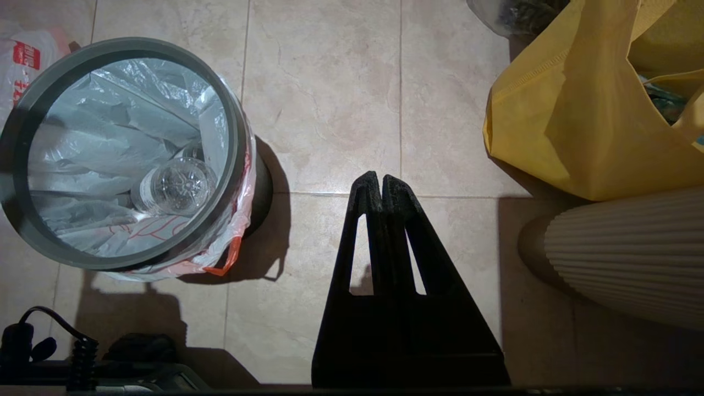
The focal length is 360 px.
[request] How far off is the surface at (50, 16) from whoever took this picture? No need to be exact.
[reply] ~69 centimetres
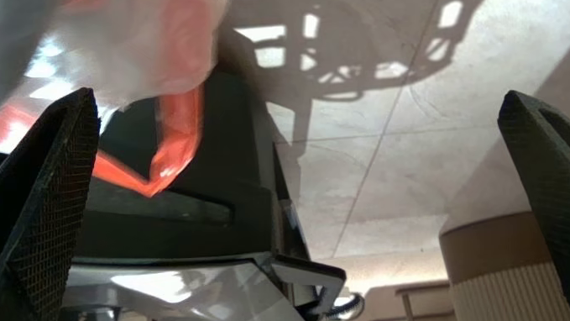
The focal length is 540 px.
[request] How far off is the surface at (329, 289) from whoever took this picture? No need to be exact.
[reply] ~49 centimetres
